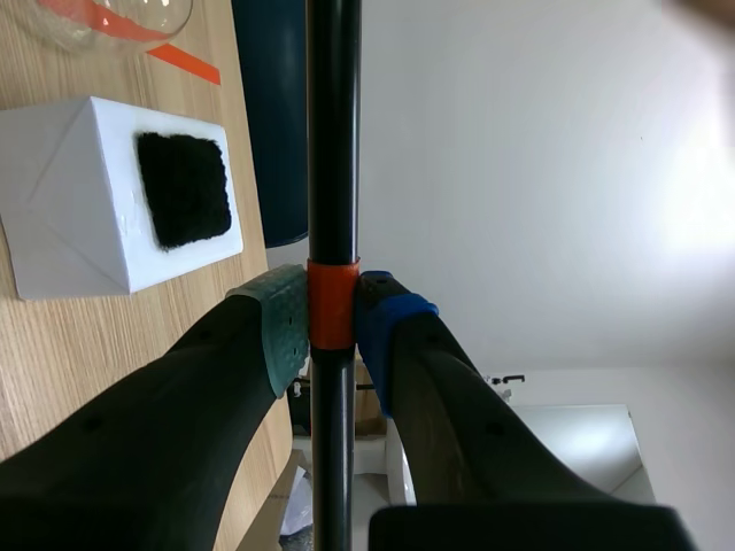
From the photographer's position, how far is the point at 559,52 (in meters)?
1.254

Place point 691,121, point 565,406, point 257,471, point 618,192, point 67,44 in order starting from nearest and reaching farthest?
point 67,44 < point 257,471 < point 691,121 < point 618,192 < point 565,406

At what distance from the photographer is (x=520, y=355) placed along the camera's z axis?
2404 mm

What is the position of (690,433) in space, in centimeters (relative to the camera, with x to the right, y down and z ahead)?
(155.8, 79.2, 218.6)

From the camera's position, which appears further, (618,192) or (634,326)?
(634,326)

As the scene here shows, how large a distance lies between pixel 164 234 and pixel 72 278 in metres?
0.057

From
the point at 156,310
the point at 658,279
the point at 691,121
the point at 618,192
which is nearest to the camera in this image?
the point at 156,310

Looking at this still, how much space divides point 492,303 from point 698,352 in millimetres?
1163

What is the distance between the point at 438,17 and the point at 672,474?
2253 millimetres

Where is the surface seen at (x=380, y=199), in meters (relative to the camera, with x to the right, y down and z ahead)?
(0.021, -0.269, 1.638)

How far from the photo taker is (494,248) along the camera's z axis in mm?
1798

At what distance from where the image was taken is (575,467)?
2247mm

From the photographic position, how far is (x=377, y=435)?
2.366 m

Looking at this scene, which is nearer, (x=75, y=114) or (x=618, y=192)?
(x=75, y=114)

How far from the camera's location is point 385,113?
1407 millimetres

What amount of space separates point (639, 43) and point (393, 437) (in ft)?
5.961

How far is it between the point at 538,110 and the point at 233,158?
1116 millimetres

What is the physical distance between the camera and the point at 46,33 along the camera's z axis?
297 millimetres

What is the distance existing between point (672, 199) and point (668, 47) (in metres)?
0.543

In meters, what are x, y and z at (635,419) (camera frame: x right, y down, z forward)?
(1.340, 0.754, 2.283)

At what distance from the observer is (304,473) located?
2.058 m

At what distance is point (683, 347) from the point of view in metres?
2.240
